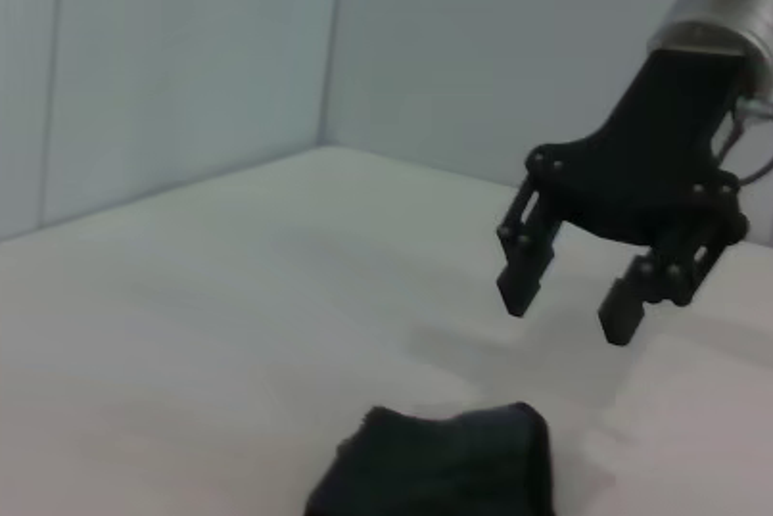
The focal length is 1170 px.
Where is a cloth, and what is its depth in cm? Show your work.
Location: (440, 484)
Opposite edges: (323, 475), (551, 475)
Apparent size = 551 − 323 = 228 px
Actual size ≈ 9.6 cm
Distance = focal length × actual size ÷ apparent size = 1170 × 9.6 ÷ 228 = 49.3 cm
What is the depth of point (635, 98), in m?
0.505
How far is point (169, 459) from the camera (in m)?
0.493
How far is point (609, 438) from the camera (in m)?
0.555
